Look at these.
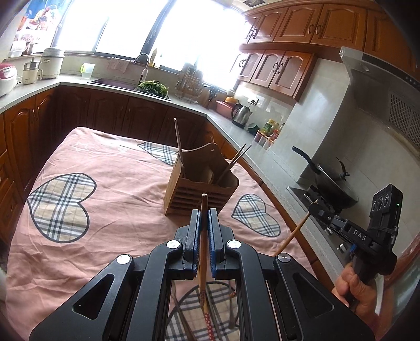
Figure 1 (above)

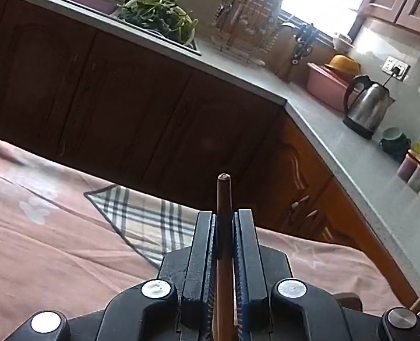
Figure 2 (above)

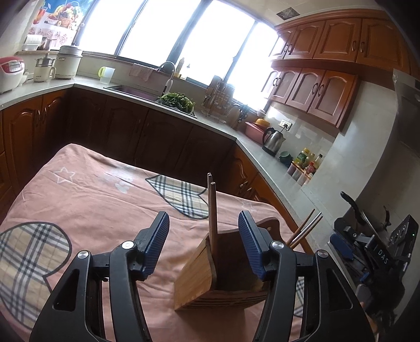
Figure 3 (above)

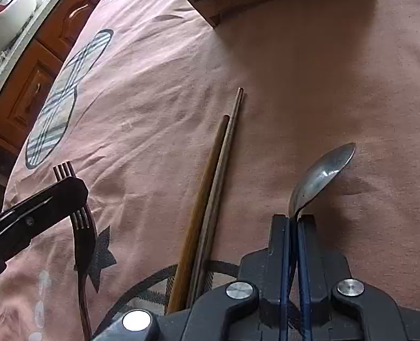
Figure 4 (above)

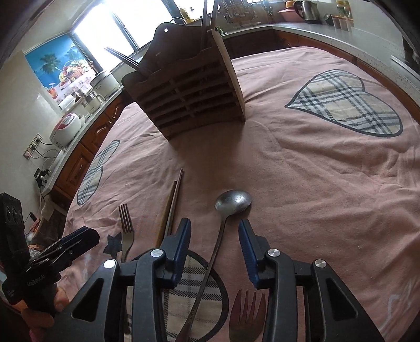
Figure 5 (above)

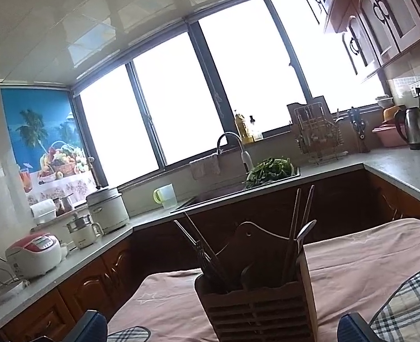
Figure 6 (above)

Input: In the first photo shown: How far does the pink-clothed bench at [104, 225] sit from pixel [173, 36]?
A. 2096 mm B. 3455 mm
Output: A.
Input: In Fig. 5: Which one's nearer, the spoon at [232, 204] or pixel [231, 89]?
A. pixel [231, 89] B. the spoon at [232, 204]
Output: B.
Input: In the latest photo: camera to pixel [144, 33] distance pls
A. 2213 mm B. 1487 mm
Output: A.
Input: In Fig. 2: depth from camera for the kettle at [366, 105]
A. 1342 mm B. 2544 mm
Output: A.
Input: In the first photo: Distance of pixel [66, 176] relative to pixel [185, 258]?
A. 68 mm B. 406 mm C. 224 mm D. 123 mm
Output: B.
